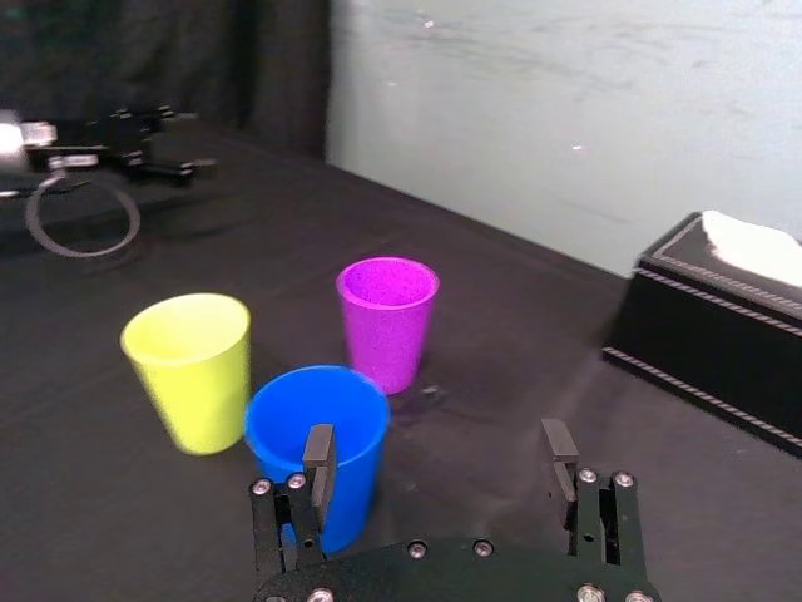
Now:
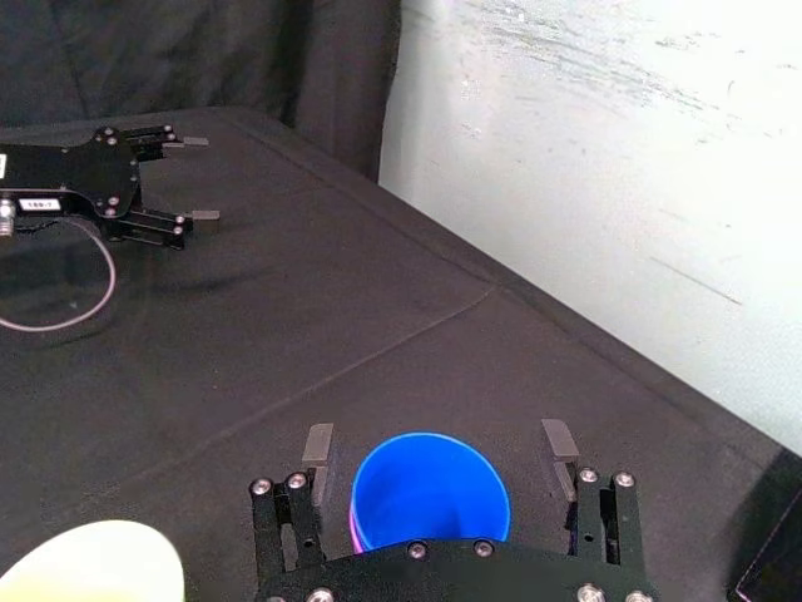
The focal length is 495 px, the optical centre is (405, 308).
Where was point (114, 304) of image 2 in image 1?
[136, 246]
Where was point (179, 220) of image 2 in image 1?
[185, 165]
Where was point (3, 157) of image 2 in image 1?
[51, 128]
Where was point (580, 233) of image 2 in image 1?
[502, 192]
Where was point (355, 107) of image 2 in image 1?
[301, 113]
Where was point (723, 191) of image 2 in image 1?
[600, 135]
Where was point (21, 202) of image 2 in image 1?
[67, 158]
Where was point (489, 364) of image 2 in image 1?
[432, 259]
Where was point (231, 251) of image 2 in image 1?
[219, 212]
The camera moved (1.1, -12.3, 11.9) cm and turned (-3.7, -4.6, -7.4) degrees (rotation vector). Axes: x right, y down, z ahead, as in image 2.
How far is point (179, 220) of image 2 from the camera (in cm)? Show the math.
Same point in image 1: (185, 165)
Lens distortion: small
With the camera's turn undone = (185, 165) rotated by (3.7, 4.6, 7.4) degrees = (248, 110)
Parallax in y = 110 - 220 = -110 px
Pixels from centre = 110 - 308 = -198 px
Depth = (focal length × move down - pixels from centre × move ahead) / parallax = (495 × (-12.3) - (-198) × 11.9) / (-110) = (-6088.5 - (-2356.2)) / (-110) = -3732.3 / (-110) = 33.9 cm
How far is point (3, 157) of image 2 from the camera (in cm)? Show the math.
Same point in image 1: (51, 128)
Lens distortion: small
With the camera's turn undone = (51, 128) rotated by (3.7, 4.6, 7.4) degrees = (126, 60)
Parallax in x = 126 - 3 = 123 px
Pixels from centre = 126 - 405 = -279 px
Depth = (focal length × move right - pixels from centre × move ahead) / parallax = (495 × 1.1 - (-279) × 11.9) / 123 = (544.5 - (-3320.1)) / 123 = 3864.6 / 123 = 31.4 cm
